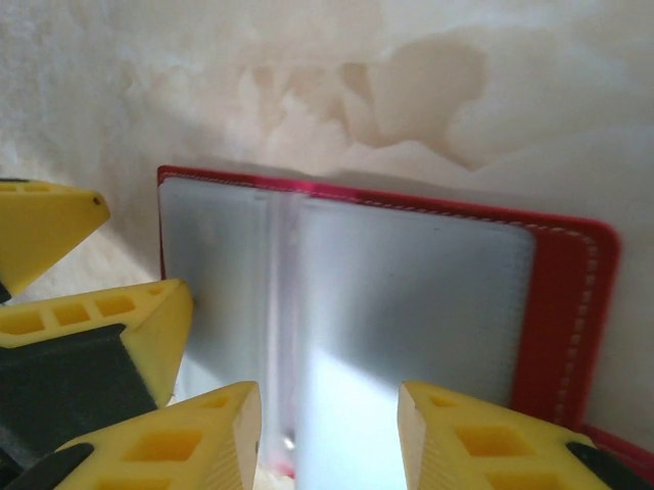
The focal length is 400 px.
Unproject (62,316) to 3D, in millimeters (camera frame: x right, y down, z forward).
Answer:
(-74, 19, 112)

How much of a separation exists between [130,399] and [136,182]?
114 mm

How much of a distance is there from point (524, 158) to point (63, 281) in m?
0.312

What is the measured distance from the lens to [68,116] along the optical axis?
23.7 centimetres

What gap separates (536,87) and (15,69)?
354mm

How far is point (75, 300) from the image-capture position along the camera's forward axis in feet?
0.383

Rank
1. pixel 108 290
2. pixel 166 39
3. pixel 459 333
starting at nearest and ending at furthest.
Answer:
pixel 459 333 < pixel 108 290 < pixel 166 39

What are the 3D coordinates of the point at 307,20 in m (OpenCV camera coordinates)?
(-0.006, -0.064, 0.112)

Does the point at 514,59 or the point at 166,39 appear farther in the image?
the point at 166,39

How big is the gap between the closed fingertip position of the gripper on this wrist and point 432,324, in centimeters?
3.0

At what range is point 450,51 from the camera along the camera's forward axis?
0.088 meters

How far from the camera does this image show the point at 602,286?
7.5 centimetres

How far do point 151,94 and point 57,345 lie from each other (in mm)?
117

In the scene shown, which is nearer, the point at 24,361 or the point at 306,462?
the point at 24,361

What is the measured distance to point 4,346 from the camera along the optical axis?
0.095 m

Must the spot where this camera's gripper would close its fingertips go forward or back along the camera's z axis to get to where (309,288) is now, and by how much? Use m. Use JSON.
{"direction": "forward", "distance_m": 0.026}

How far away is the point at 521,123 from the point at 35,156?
330 millimetres

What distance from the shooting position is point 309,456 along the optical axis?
131 mm

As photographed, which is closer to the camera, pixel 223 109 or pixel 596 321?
pixel 596 321

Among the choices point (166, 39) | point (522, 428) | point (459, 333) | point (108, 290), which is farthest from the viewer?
point (166, 39)

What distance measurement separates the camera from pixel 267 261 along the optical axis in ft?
0.418

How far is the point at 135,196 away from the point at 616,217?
19.2cm

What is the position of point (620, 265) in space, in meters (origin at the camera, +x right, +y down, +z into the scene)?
(0.054, 0.003, 0.073)

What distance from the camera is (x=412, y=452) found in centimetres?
8.1

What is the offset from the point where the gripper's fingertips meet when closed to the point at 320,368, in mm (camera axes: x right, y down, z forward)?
(-3, 0, 27)

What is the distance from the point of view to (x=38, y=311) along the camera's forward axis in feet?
0.357

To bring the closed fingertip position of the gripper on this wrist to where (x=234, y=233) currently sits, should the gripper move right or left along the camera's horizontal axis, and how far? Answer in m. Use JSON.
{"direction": "left", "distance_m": 0.032}
